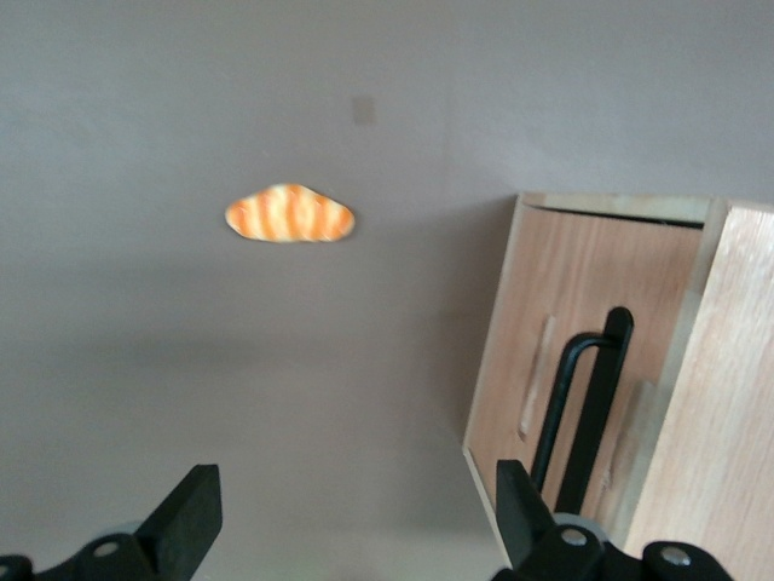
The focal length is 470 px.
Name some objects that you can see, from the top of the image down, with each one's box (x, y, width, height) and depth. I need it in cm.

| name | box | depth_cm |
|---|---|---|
| orange striped bread | [225, 184, 129, 58] | 50.3 |
| wooden cabinet | [463, 194, 311, 385] | 26.3 |

